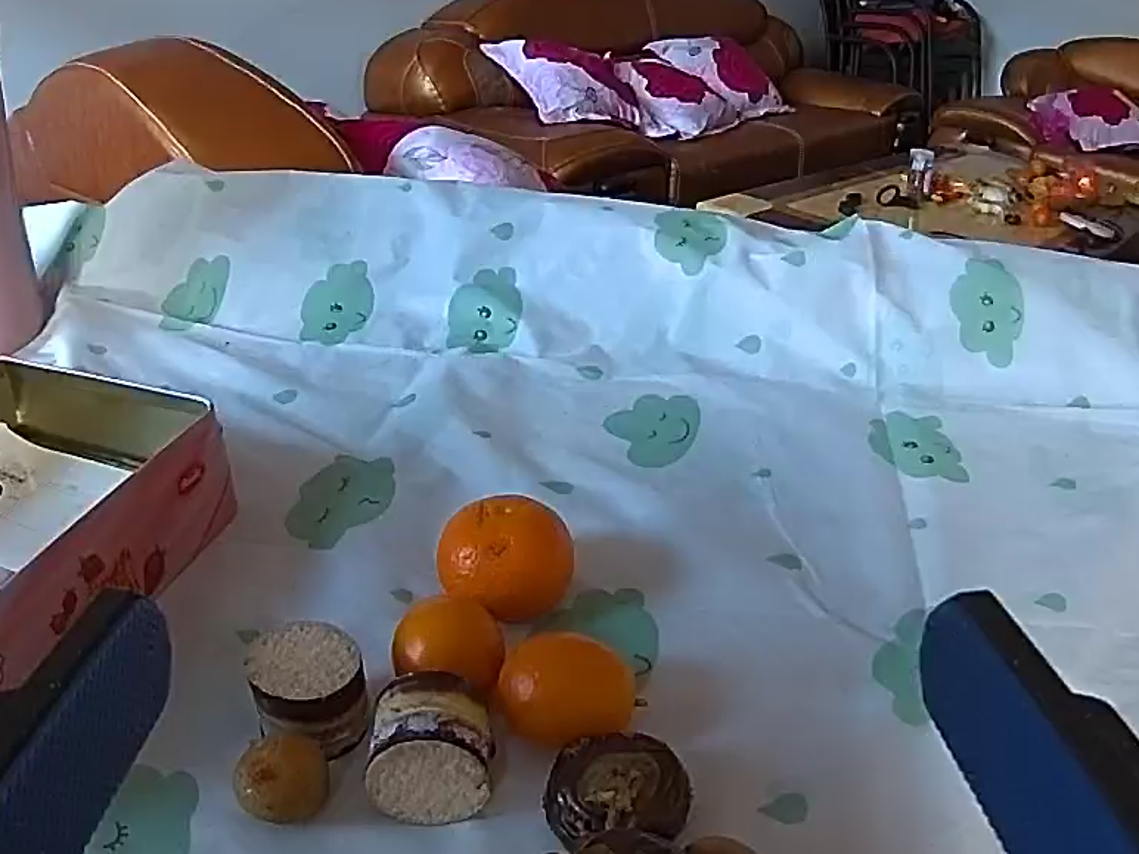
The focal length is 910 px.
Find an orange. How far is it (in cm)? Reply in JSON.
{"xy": [503, 555], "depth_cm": 28.9}
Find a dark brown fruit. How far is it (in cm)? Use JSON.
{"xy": [626, 780], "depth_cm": 21.1}
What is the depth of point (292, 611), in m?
0.299
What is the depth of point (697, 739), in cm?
24.9
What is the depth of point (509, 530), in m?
0.296
